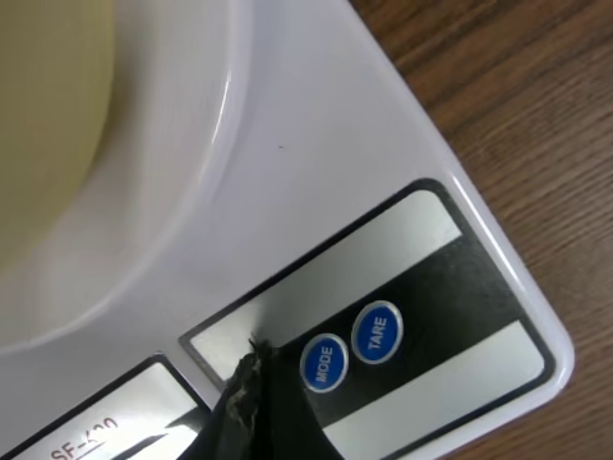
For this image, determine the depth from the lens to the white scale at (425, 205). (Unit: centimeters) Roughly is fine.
9 cm.
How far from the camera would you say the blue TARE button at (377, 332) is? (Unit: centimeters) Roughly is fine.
9 cm.
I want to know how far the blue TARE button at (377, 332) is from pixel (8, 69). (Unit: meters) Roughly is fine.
0.09 m.
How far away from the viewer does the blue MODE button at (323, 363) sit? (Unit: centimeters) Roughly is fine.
10 cm.
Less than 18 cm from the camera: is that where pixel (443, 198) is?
Yes.
